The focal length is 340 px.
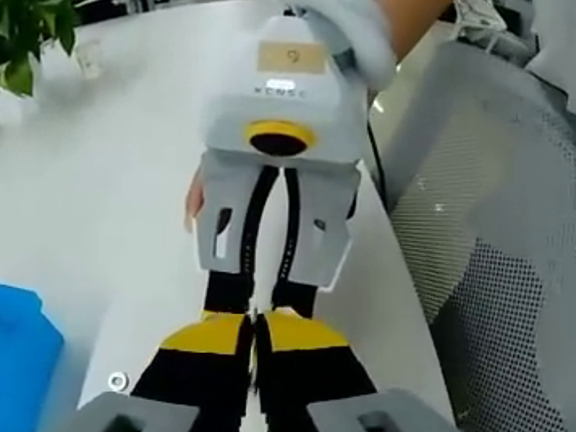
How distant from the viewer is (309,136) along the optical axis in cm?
12.7

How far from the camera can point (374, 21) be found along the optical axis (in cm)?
12.1

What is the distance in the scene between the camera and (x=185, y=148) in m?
0.41

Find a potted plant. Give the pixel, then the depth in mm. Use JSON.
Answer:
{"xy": [2, 29], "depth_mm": 313}

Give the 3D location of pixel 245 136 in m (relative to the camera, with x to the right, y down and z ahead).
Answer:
(-0.017, -0.031, 0.131)

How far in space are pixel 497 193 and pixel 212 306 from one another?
0.23 meters

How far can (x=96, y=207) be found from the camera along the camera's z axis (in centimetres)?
32.4

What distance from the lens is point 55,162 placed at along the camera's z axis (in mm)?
390

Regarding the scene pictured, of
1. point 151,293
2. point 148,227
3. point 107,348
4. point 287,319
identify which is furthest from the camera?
point 148,227

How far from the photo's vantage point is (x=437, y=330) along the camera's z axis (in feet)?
0.82

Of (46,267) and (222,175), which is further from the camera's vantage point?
(46,267)

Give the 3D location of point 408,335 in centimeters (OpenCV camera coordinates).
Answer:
(8.6, 8.7, 22.3)

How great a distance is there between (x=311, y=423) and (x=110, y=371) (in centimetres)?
20.4

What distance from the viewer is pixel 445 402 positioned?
182 millimetres

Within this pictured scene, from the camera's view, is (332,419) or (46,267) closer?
(332,419)

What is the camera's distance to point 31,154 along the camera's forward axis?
16.14 inches

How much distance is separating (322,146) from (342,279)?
0.500 feet

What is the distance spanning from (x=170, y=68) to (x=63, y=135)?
303 millimetres
